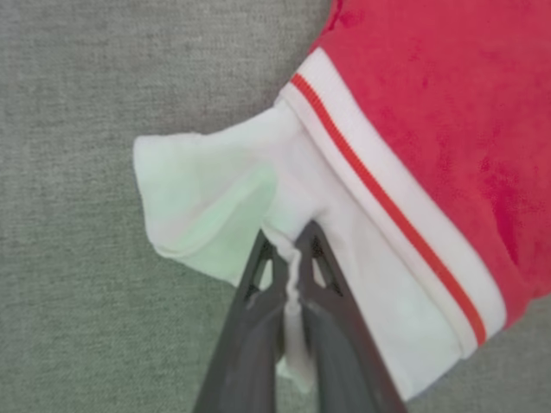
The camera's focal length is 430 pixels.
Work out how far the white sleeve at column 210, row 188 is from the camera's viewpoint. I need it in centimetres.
~12.1 cm
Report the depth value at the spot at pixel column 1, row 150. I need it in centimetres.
~13.7 cm
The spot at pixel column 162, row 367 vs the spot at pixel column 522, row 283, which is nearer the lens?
The spot at pixel column 522, row 283
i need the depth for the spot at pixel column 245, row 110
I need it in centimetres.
~13.9 cm
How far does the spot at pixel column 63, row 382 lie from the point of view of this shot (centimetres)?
~14.6 cm
